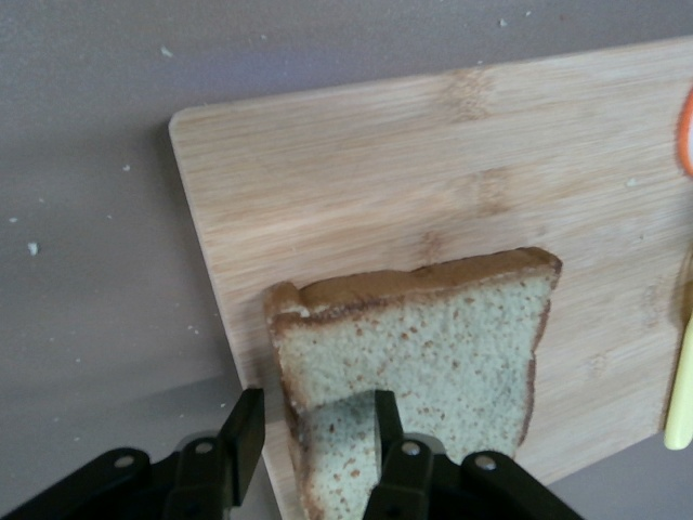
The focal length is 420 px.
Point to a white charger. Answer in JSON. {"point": null}
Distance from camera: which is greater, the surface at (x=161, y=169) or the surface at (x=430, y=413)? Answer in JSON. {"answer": "surface at (x=430, y=413)"}
